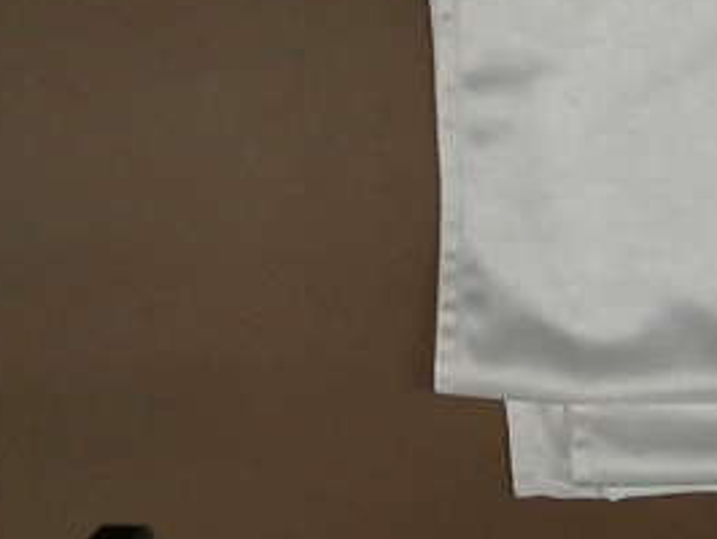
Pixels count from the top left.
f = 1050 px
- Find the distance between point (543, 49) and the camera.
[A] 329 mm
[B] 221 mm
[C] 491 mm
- C
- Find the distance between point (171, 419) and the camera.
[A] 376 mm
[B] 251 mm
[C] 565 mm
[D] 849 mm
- C
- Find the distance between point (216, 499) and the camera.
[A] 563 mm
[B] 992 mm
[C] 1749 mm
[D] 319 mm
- A
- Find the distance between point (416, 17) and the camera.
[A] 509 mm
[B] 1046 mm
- A
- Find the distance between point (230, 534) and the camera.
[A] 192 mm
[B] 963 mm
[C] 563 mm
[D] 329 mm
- C
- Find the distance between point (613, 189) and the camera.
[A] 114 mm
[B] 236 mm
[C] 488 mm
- C
